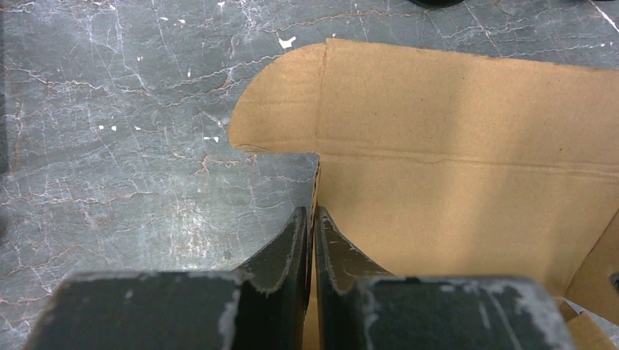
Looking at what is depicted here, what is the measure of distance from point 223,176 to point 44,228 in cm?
10.9

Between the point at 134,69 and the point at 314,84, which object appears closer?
the point at 314,84

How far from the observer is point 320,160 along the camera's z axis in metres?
0.14

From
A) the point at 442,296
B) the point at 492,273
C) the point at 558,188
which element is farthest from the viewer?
the point at 492,273

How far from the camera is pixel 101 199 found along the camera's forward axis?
0.19m

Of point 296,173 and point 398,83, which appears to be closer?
point 398,83

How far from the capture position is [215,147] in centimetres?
19.6

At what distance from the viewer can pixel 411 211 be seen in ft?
0.53

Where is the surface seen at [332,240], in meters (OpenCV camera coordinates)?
(0.006, 0.021, 0.101)

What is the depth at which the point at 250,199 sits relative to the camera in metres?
0.20

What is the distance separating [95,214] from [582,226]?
0.28m

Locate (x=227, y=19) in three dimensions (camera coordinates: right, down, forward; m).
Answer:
(-0.054, -0.098, 0.196)

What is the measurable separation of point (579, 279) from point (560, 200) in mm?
64

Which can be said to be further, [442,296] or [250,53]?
[250,53]

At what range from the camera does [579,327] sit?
0.633ft

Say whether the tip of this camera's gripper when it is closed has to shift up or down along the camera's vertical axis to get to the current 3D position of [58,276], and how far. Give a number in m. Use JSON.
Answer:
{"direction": "down", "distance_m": 0.042}

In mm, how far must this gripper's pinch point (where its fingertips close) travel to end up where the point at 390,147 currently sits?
49

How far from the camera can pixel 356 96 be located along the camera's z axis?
0.426 feet

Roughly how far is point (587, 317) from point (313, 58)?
8.87 inches

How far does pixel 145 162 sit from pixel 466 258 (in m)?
0.20

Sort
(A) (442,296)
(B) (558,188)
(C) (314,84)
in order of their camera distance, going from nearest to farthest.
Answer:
1. (A) (442,296)
2. (C) (314,84)
3. (B) (558,188)

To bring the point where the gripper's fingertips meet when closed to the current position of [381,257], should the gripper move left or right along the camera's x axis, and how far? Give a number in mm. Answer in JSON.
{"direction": "right", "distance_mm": 39}

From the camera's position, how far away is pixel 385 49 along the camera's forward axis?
12.4 centimetres

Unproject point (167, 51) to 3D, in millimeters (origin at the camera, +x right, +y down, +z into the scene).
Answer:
(-90, -76, 192)

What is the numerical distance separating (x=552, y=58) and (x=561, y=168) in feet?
0.36

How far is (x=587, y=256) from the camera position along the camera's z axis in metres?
0.19

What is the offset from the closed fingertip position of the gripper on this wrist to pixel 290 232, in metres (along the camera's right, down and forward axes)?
(-0.007, 0.001, -0.040)
